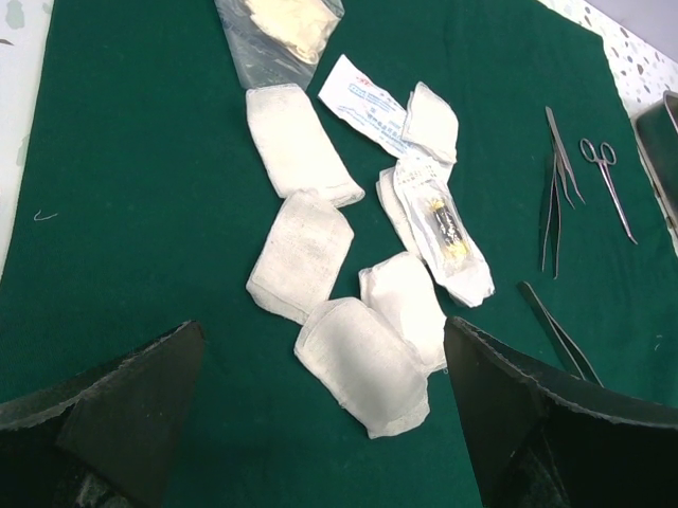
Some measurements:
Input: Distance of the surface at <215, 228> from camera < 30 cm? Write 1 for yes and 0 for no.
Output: 1
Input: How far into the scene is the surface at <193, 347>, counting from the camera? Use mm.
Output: 138 mm
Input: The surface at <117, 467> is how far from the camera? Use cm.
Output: 9.0 cm
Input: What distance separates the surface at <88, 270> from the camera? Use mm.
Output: 183 mm
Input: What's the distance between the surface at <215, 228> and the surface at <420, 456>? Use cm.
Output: 17.1 cm
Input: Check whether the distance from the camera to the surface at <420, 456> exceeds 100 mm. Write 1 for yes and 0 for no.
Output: 1
